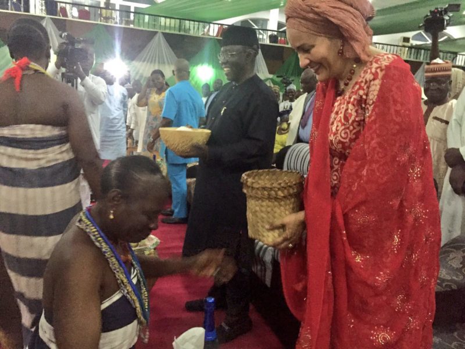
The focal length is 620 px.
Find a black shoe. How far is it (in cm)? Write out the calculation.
Location: (200, 304)
Endpoints: (184, 305), (225, 305)
Size in pixels = 225 - 184 = 41 px
Physical size ≈ 22.5 cm
Depth = focal length * physical size / size in pixels = 620 * 22.5 / 41 = 340.2 cm
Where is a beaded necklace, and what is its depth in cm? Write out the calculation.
Location: (120, 270)
Endpoints: (84, 210), (147, 340)
Size in pixels = sqrt((147 - 84)^2 + (340 - 210)^2) = 144 px
Physical size ≈ 47.3 cm
Depth = focal length * physical size / size in pixels = 620 * 47.3 / 144 = 203.7 cm
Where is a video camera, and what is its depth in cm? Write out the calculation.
Location: (72, 56)
Endpoints: (68, 83), (74, 37)
Size in pixels = sqrt((74 - 68)^2 + (83 - 37)^2) = 46 px
Physical size ≈ 27.1 cm
Depth = focal length * physical size / size in pixels = 620 * 27.1 / 46 = 365.3 cm
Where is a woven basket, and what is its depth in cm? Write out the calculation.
Location: (271, 200)
Endpoints: (258, 240), (280, 170)
Size in pixels = sqrt((280 - 258)^2 + (240 - 170)^2) = 73 px
Physical size ≈ 26.5 cm
Depth = focal length * physical size / size in pixels = 620 * 26.5 / 73 = 225.1 cm
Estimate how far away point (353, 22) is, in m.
2.136
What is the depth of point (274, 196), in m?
2.235
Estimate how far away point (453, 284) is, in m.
2.781
